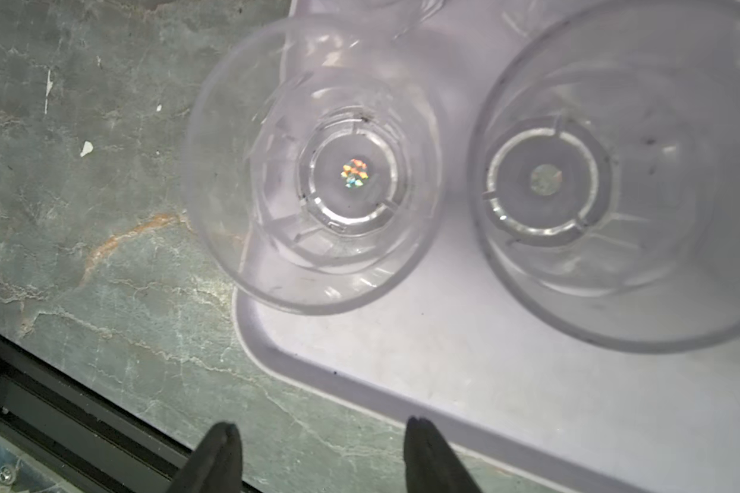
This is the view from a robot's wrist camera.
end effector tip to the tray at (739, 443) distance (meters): 0.201
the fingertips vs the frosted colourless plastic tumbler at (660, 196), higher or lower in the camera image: lower
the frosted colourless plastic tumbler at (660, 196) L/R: right
